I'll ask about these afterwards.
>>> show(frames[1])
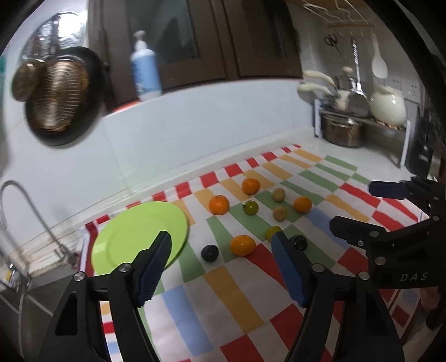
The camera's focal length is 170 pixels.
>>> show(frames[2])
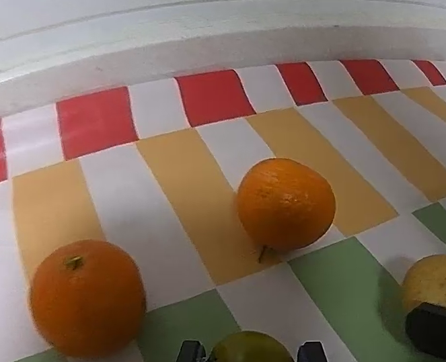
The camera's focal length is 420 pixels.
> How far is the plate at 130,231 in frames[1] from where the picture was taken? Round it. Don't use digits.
thirteen inches
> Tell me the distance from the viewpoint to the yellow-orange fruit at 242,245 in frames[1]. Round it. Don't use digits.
nine inches
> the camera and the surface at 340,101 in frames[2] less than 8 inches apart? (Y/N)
N
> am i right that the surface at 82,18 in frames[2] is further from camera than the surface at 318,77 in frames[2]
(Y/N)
N
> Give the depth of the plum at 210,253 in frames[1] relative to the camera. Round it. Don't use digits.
nine inches
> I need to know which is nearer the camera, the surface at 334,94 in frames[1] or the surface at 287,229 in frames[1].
the surface at 287,229 in frames[1]
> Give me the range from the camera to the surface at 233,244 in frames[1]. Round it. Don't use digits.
nine inches
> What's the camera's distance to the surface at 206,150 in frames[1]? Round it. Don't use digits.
eighteen inches
